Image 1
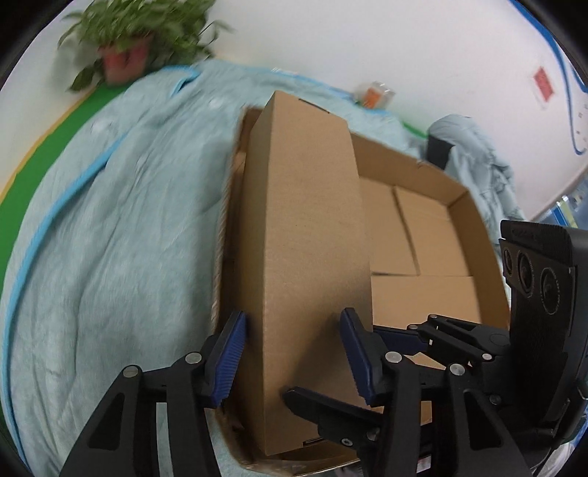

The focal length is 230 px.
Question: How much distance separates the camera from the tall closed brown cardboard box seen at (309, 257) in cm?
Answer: 12.5 centimeters.

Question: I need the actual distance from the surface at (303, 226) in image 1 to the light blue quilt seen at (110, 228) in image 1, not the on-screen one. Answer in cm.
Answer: 24.6 centimeters.

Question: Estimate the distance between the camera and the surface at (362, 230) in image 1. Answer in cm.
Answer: 15.0 centimeters.

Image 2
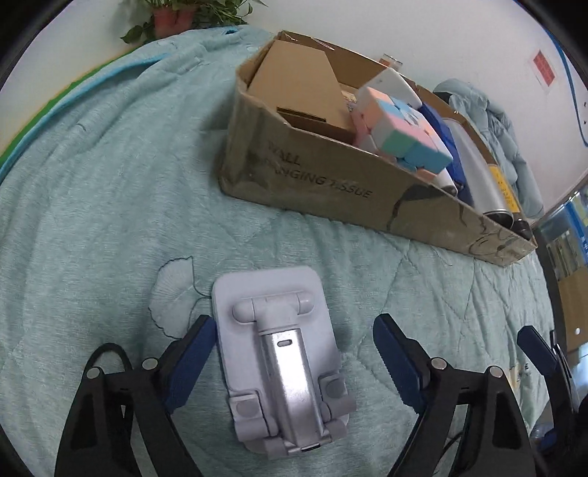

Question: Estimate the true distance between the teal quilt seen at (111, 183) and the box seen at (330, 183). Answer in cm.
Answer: 17.7 centimeters.

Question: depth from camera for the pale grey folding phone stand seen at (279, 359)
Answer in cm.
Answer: 10.8 centimeters.

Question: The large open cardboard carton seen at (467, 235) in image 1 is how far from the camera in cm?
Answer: 41.9 centimeters.

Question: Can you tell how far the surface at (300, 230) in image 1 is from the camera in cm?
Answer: 12.7 centimeters.

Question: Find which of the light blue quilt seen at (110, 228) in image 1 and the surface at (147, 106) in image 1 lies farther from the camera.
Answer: The surface at (147, 106) in image 1.

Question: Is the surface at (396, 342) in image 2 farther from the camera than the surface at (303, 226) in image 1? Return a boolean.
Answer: False

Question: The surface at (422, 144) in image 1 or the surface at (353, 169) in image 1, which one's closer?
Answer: The surface at (353, 169) in image 1.

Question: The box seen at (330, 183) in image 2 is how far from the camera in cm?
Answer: 14.4 centimeters.

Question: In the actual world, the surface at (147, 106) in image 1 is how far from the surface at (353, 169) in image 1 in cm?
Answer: 42.9 centimeters.

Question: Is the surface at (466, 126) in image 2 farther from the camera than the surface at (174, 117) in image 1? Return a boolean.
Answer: True

